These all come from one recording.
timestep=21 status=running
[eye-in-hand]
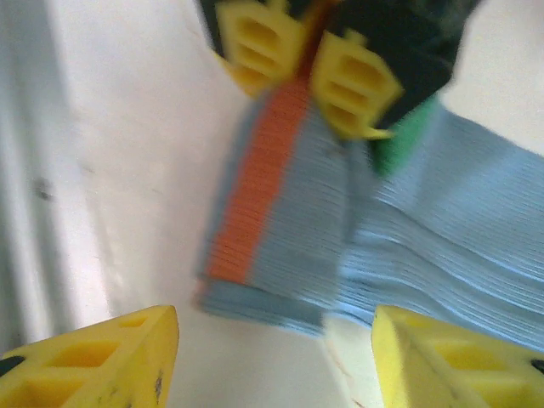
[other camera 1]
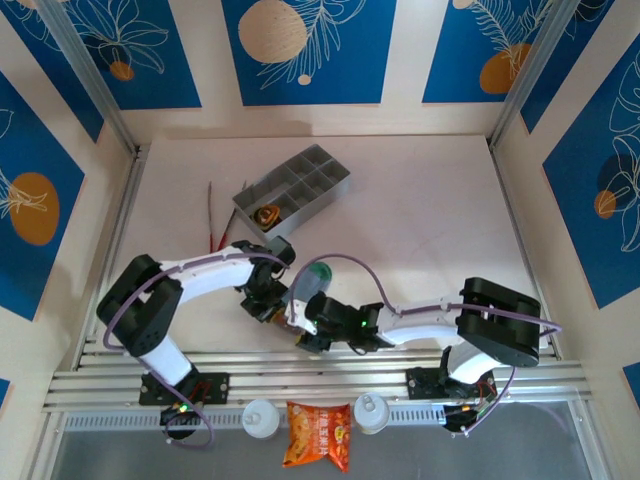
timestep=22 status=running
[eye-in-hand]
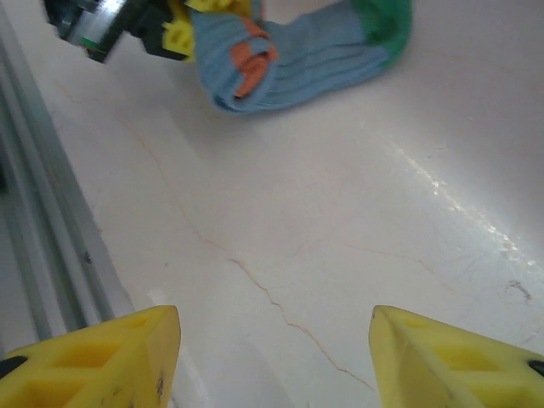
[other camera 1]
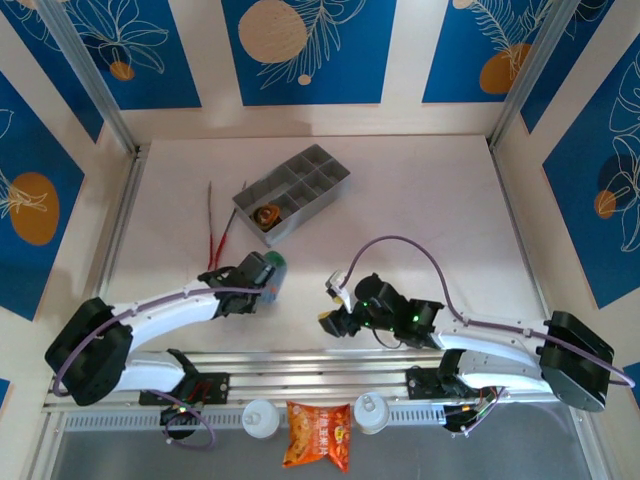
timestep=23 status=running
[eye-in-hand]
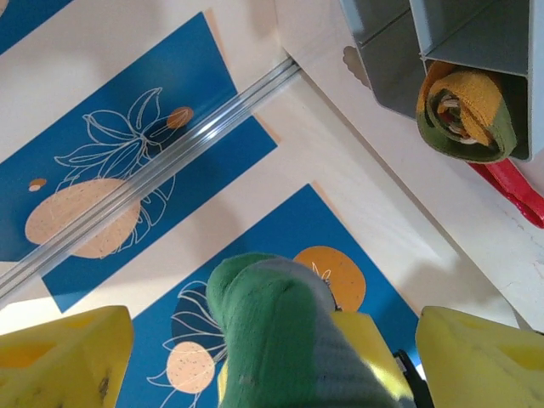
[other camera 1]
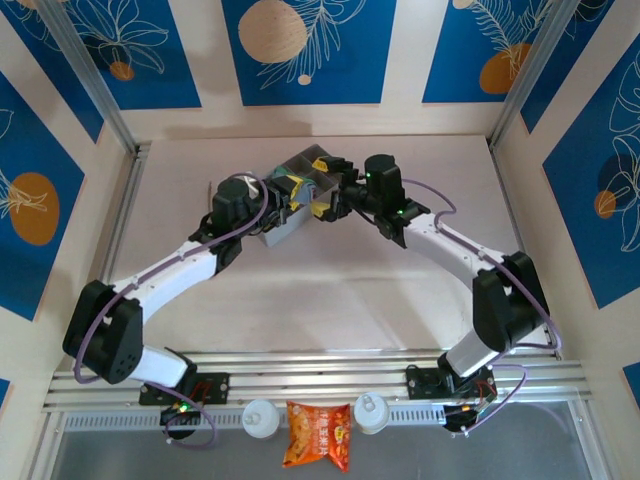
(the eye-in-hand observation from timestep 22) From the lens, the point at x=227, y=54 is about 17.9 centimeters away.
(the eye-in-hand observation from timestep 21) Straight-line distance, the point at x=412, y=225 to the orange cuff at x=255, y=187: 7.1 centimeters.
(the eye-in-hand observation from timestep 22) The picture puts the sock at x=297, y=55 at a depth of 22.6 centimeters.
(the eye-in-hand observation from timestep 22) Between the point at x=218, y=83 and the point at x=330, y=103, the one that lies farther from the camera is the point at x=330, y=103.
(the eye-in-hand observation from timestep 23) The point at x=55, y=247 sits 74.9 centimeters from the camera.
